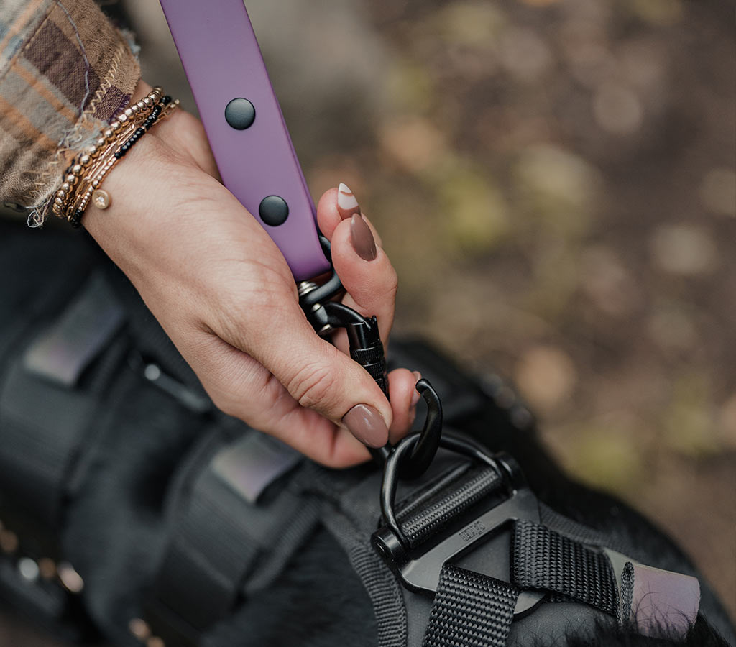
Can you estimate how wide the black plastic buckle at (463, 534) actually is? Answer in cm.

Approximately 5.8 cm.

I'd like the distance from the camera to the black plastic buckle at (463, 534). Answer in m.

Approximately 0.309 m.

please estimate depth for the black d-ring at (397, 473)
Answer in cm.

Approximately 31.5 cm.

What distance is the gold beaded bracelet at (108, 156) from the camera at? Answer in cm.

Approximately 33.5 cm.

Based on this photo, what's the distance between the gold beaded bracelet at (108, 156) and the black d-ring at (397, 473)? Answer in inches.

Approximately 5.6 in.

